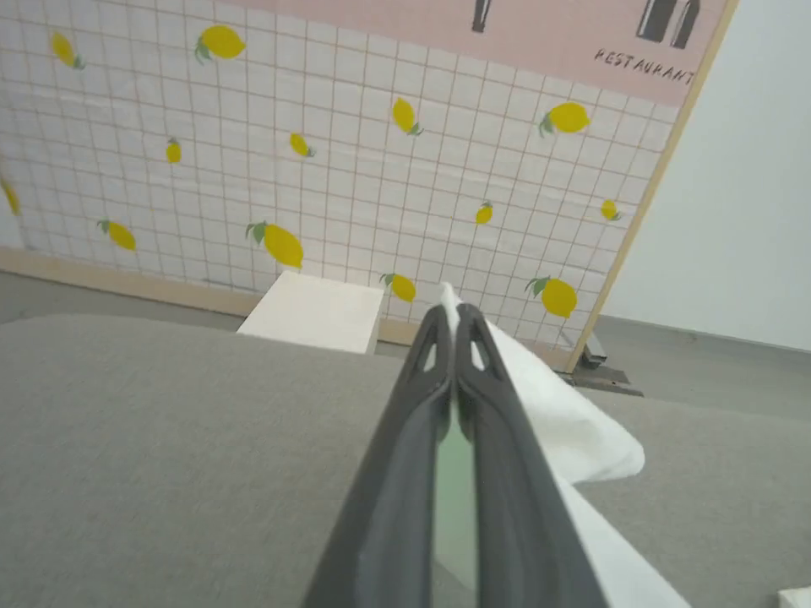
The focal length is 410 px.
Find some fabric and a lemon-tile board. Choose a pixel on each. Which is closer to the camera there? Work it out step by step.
Fabric: at (132, 448), depth ≈ 25.6 cm
Lemon-tile board: at (391, 144), depth ≈ 74.0 cm
Depths: 25.6 < 74.0
Closer: fabric
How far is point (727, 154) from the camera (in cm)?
90.9
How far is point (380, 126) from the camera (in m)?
0.72
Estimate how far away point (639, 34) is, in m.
0.65
